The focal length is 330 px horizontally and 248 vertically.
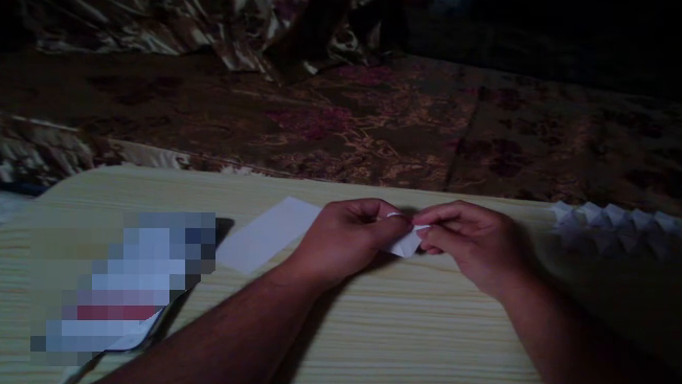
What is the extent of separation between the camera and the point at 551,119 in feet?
3.08

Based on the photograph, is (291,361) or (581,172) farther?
(581,172)

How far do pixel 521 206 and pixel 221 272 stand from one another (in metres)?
0.35

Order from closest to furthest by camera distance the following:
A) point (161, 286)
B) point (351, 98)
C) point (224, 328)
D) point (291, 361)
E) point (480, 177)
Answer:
point (224, 328)
point (291, 361)
point (161, 286)
point (480, 177)
point (351, 98)

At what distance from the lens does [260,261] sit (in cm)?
34.2

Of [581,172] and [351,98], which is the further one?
[351,98]

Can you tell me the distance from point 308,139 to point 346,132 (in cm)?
9.6

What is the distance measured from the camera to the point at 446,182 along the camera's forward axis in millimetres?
687

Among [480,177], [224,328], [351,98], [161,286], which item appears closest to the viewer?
[224,328]

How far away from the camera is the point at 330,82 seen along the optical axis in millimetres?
1078

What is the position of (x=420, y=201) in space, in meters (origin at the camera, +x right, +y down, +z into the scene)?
(0.100, 0.016, 0.406)

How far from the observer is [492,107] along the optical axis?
3.253ft

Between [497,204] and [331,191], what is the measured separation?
21.4 cm

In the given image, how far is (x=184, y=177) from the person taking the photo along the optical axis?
45.7 cm

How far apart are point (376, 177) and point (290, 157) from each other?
0.20m

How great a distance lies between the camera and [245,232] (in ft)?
1.24

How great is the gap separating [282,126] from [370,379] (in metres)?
0.76

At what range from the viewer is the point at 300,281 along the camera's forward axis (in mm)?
254

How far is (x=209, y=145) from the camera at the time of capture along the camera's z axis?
2.648 feet

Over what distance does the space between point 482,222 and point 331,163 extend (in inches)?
20.25

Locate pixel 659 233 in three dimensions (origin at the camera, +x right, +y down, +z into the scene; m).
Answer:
(0.398, 0.068, 0.337)

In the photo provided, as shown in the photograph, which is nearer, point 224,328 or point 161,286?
point 224,328

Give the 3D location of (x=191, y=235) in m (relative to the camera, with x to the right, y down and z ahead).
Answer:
(-0.140, 0.058, 0.362)
